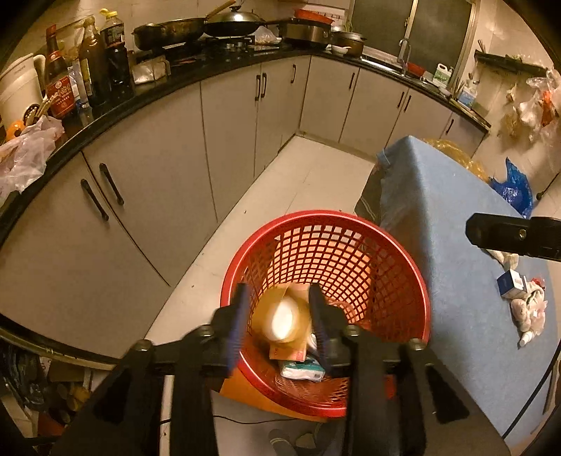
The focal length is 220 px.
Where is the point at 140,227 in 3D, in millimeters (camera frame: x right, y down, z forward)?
(-402, -17, 535)

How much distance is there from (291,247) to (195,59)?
2.456ft

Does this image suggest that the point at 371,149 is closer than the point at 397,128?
No

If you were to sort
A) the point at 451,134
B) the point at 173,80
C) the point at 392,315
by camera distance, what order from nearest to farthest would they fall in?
the point at 392,315
the point at 173,80
the point at 451,134

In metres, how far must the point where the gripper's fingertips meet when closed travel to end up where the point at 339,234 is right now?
0.145

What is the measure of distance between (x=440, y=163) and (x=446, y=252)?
0.292m

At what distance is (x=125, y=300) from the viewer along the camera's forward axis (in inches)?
21.54

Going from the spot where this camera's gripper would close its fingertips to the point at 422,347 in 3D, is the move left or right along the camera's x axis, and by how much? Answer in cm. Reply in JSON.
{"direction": "right", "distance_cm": 5.5}

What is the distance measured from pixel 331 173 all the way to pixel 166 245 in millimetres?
1202

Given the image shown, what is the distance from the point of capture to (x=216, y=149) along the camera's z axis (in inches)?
29.76

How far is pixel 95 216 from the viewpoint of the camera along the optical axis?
36.2 cm

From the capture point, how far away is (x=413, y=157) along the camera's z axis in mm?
383

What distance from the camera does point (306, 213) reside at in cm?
23.5

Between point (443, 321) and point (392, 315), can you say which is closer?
point (443, 321)

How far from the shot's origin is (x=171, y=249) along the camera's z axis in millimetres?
741

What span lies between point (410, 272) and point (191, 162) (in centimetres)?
68.7

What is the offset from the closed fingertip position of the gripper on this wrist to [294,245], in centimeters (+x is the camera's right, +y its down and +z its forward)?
(2.0, -2.0, 13.5)

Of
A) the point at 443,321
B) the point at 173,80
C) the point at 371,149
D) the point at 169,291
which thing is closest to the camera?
the point at 443,321

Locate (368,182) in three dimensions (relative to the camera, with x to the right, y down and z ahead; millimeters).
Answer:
(307, -173, 681)

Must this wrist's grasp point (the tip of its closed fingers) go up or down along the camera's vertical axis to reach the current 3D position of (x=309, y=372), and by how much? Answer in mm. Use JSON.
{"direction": "down", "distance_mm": 137}

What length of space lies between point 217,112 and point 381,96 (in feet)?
4.004

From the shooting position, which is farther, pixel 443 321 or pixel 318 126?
pixel 318 126

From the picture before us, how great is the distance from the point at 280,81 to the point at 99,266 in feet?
3.835

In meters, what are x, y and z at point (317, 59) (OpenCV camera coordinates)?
(0.275, -1.240, 1.156)

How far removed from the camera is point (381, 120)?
1.320m

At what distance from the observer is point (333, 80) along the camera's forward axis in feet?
4.069

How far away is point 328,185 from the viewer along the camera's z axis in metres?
1.394
